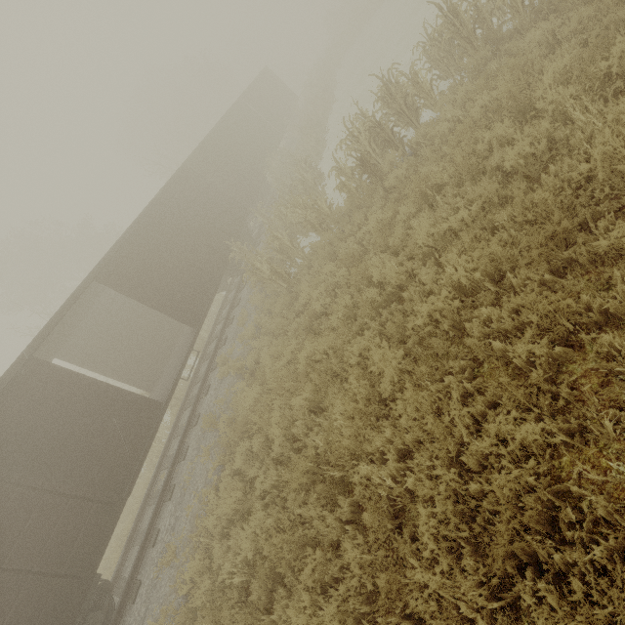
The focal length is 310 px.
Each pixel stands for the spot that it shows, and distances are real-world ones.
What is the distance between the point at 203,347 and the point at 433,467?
42.5ft

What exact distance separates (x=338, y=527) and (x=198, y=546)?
462 cm

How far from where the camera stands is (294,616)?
3697mm

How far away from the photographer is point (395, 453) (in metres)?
4.24

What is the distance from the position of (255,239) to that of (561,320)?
49.2ft

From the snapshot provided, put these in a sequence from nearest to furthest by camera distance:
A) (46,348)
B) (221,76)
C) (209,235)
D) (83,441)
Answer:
1. (83,441)
2. (46,348)
3. (209,235)
4. (221,76)

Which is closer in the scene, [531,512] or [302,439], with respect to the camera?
[531,512]

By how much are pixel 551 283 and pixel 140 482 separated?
48.3 ft

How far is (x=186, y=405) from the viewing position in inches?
464

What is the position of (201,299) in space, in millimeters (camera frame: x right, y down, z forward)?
(-4148, -493, 11695)

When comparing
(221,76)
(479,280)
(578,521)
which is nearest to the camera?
(578,521)

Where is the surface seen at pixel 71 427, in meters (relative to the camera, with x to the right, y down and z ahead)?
(-5.85, 2.79, 7.59)

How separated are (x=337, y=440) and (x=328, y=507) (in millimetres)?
907

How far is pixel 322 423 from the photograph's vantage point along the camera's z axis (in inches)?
233

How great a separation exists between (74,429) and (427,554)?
8.31 metres

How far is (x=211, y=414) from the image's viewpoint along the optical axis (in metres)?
8.87

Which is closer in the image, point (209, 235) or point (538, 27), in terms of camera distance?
point (538, 27)

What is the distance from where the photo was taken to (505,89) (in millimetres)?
5328

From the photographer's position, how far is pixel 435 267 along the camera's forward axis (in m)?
5.21

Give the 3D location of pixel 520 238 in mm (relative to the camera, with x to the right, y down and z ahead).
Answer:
(2763, -977, 4141)

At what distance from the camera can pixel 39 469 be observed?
22.7 feet

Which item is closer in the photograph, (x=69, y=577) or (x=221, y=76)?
(x=69, y=577)
